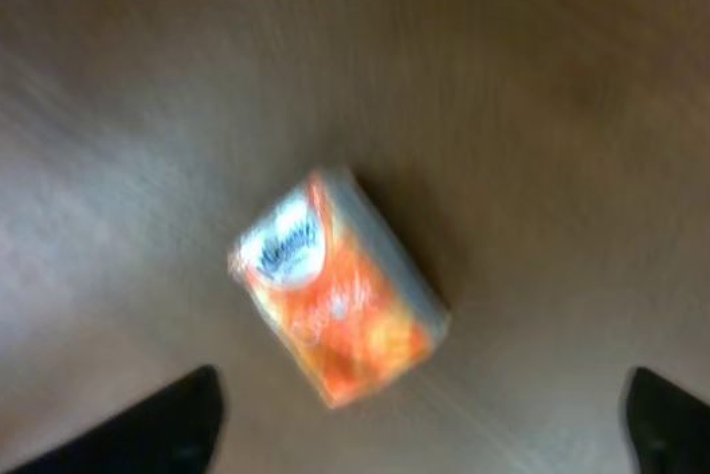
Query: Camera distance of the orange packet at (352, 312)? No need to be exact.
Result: 157 mm
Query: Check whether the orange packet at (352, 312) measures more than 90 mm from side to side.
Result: No
